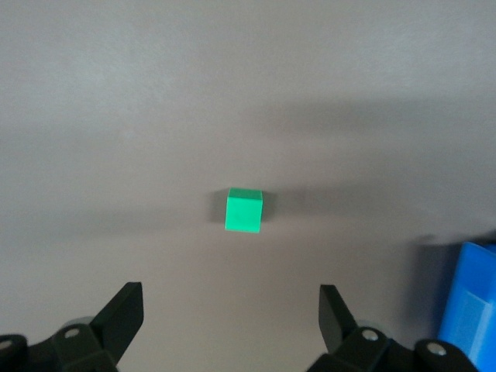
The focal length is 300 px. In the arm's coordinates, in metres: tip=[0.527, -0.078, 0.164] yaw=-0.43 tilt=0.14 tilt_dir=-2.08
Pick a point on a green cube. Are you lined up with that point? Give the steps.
Green cube: at (243, 208)
Where the gripper would land: (241, 221)
Error right in the image ≈ 0.003 m
Error up in the image ≈ 0.013 m
Image right, in the arm's axes = (cos(yaw), sin(yaw)) = (cos(-0.43), sin(-0.43)) = (0.909, -0.417)
Image up, in the arm's axes = (-sin(yaw), cos(yaw)) = (0.417, 0.909)
Move = error right · image right + error up · image up = 0.003 · (0.909, -0.417) + 0.013 · (0.417, 0.909) = (0.008, 0.011) m
Target = tip + move = (0.527, -0.078) + (0.008, 0.011) = (0.535, -0.067) m
Length of the move = √(0.008² + 0.011²) = 0.014 m
Lined up (within 0.02 m)? 0.014 < 0.02, so yes
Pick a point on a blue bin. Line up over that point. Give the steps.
Blue bin: at (469, 321)
Where the gripper would land: (241, 221)
Error right in the image ≈ 0.233 m
Error up in the image ≈ -0.110 m
Image right, in the arm's axes = (cos(yaw), sin(yaw)) = (cos(-0.43), sin(-0.43)) = (0.909, -0.417)
Image up, in the arm's axes = (-sin(yaw), cos(yaw)) = (0.417, 0.909)
Move = error right · image right + error up · image up = 0.233 · (0.909, -0.417) + (-0.110) · (0.417, 0.909) = (0.166, -0.197) m
Target = tip + move = (0.527, -0.078) + (0.166, -0.197) = (0.693, -0.275) m
Length of the move = √(0.166² + (-0.197)²) = 0.258 m
Lined up to begin with (within 0.02 m)? 0.258 ≥ 0.02, so no
